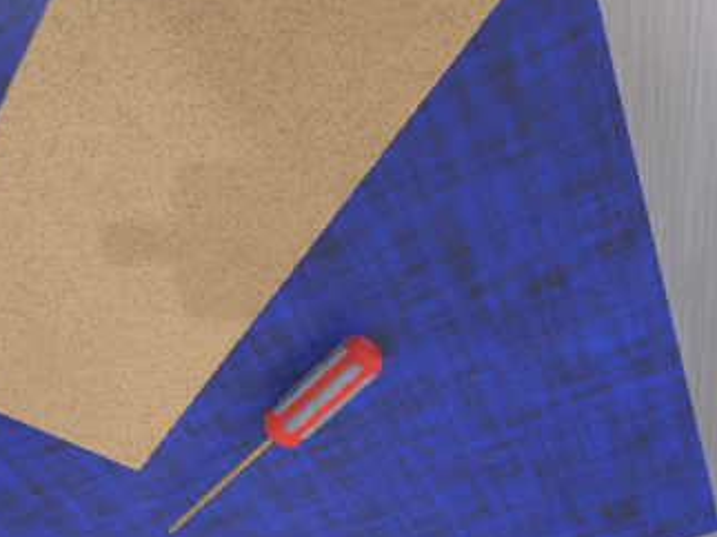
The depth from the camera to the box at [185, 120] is 9 in.
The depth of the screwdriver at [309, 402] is 12 in.
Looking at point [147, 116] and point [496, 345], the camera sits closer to point [147, 116].
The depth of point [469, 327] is 12 in.
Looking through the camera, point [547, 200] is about 11 in away.
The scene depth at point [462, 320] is 12 in.
